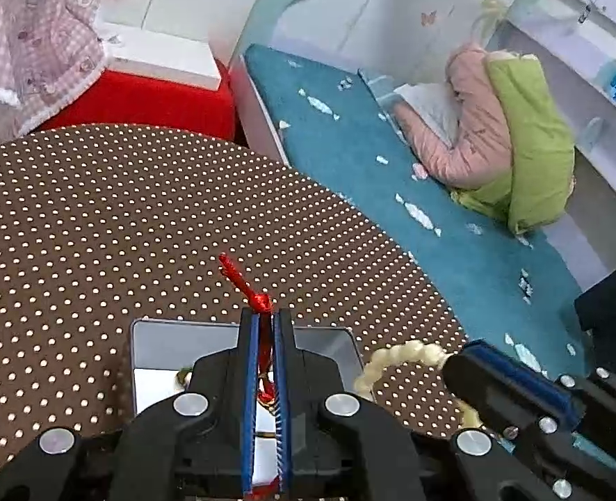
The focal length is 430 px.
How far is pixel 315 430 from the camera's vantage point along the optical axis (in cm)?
7.9

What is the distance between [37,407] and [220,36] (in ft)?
5.139

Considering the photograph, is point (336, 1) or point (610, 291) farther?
point (336, 1)

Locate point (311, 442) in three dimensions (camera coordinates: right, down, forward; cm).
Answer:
(0.1, 3.7, 7.6)

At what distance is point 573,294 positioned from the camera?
1404mm

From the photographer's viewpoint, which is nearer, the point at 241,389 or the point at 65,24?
the point at 241,389

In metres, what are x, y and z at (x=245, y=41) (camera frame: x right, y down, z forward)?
(-0.231, -0.801, 1.491)

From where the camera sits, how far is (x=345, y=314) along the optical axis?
1.283 ft

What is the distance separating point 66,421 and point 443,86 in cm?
161.2

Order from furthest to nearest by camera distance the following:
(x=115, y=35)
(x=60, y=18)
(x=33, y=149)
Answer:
(x=115, y=35) > (x=60, y=18) > (x=33, y=149)

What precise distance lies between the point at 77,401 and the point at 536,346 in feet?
3.781

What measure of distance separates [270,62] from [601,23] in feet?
4.793

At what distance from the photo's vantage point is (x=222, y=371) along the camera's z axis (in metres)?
0.094

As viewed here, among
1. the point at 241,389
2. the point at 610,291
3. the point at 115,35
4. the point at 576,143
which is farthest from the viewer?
the point at 576,143

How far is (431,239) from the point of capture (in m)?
1.156

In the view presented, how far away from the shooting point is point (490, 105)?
129.2 centimetres

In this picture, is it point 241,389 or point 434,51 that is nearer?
point 241,389

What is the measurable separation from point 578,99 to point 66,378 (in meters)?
1.867

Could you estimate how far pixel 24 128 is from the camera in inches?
37.47

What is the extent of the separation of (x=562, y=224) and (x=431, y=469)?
184.2 centimetres

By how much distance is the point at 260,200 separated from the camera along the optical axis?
0.443 meters

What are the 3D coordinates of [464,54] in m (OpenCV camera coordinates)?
(0.596, -0.702, 1.384)

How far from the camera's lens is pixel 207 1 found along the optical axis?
4.386ft
